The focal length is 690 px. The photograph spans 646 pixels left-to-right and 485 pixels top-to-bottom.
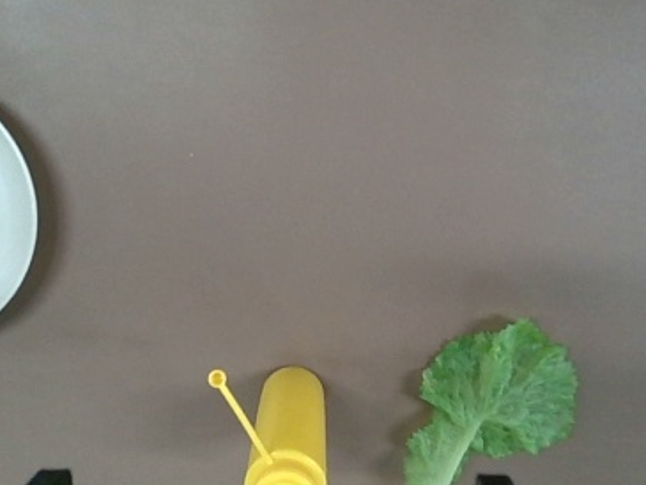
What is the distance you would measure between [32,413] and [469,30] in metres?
0.436

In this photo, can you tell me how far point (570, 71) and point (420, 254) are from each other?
0.169 m

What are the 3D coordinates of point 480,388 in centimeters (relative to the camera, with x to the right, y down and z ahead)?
(11.8, 10.9, 51.3)

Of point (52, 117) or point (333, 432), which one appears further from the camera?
point (333, 432)

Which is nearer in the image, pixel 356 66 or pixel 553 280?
pixel 356 66

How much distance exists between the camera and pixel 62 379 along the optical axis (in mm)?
526

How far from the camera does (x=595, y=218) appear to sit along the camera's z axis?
1.661ft

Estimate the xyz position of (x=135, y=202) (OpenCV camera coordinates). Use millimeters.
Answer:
(-137, -29, 501)

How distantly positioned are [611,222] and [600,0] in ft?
0.521

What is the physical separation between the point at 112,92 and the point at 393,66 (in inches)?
7.90

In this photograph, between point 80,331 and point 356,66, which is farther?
point 80,331

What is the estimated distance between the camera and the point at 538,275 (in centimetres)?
51.4

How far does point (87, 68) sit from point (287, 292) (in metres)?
0.216

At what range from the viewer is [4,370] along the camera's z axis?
1.718 ft

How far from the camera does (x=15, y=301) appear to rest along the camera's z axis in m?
0.514

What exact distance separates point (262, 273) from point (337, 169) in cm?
9.5

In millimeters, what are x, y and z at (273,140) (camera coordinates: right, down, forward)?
(-35, -73, 493)

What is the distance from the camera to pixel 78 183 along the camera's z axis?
498 mm

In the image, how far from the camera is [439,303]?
518mm

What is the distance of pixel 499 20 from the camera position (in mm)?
479

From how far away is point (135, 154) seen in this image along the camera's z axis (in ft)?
1.621
